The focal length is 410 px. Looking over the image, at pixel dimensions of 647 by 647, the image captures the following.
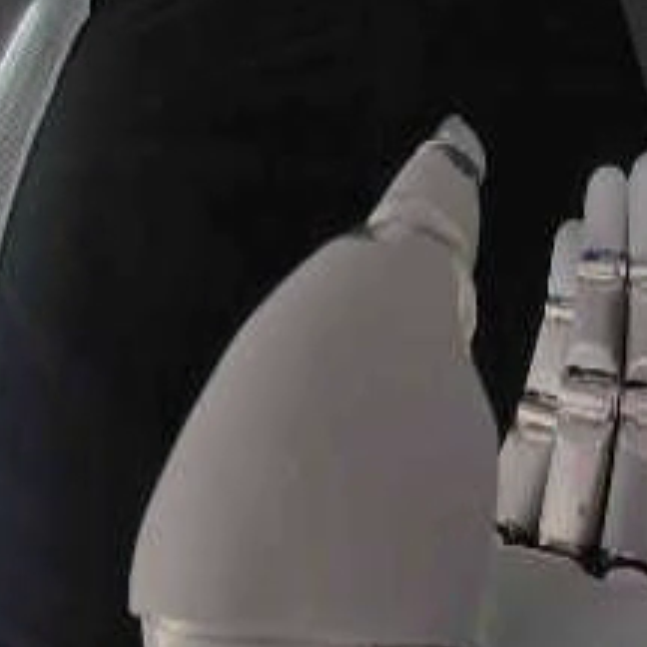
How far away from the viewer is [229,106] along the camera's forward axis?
1.02m

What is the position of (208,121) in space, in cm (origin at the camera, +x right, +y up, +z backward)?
(-31.7, 40.8, -102.9)

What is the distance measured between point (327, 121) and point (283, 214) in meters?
0.20

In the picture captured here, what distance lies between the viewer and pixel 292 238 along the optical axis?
79.4cm

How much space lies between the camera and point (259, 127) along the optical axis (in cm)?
94.4

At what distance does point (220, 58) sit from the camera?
1120 millimetres

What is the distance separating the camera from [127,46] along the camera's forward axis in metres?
1.40

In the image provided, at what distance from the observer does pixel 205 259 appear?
864mm

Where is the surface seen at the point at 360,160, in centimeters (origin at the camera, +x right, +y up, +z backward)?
(6.7, 25.9, -79.4)

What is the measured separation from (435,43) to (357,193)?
1.201 ft

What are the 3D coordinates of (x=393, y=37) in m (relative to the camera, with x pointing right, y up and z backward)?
(0.140, 0.548, -0.886)

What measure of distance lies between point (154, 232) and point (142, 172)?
202 millimetres

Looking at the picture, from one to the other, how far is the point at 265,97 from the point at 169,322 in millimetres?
487

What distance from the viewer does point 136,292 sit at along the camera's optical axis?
90.6cm

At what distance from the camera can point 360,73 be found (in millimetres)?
880

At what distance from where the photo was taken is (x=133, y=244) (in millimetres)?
976

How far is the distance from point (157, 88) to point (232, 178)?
0.54m
